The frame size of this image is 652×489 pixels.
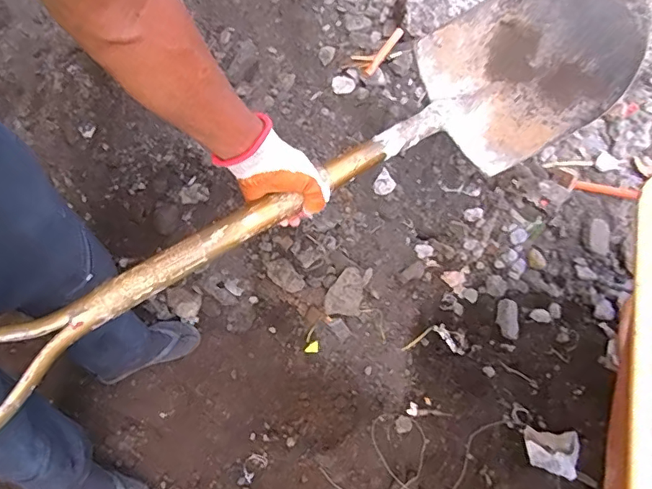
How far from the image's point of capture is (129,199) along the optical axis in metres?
1.195

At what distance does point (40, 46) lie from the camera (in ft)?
4.056

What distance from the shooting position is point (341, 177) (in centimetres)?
62.9

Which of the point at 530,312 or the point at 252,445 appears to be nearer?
the point at 252,445

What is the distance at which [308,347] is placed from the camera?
1154 mm

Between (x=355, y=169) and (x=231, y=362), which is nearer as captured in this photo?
(x=355, y=169)

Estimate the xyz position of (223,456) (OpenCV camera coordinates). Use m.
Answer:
(-0.218, 0.442, 1.009)

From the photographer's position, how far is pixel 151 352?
1060 mm

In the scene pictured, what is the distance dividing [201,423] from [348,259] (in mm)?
511

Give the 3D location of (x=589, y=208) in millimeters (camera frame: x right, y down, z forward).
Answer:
(627, -88, 1302)

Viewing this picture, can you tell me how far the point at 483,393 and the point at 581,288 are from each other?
380 millimetres

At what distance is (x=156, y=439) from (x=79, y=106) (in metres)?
0.871

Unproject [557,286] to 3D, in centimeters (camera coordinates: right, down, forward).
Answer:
(53.2, 9.8, 124.7)

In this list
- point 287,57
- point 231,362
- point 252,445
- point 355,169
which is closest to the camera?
point 355,169

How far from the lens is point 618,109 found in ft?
4.698

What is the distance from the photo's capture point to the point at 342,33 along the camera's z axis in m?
1.407

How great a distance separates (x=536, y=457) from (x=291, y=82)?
107.9 cm

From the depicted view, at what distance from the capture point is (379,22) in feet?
4.545

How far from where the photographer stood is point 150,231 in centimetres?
118.9

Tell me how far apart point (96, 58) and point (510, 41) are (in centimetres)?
60.2

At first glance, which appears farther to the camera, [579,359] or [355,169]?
[579,359]

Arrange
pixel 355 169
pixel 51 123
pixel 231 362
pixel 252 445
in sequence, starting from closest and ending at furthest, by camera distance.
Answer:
pixel 355 169
pixel 252 445
pixel 231 362
pixel 51 123
